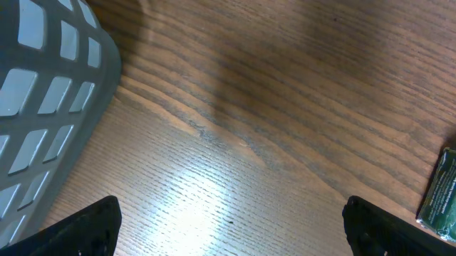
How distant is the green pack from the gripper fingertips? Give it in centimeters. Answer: 17.6
